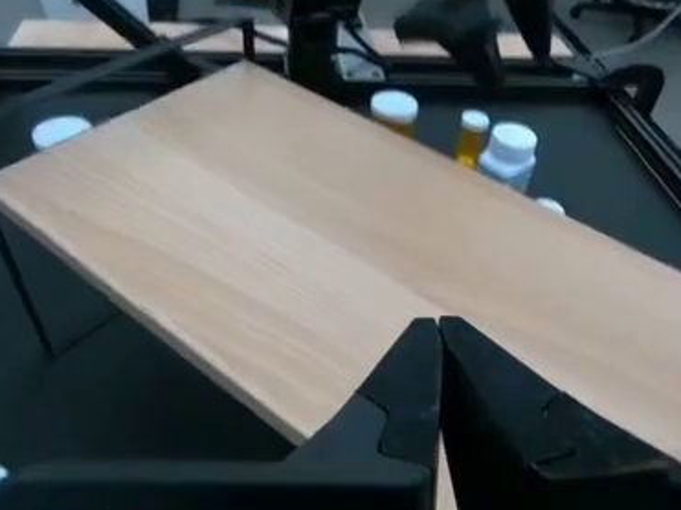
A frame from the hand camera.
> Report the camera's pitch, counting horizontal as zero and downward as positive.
45 degrees
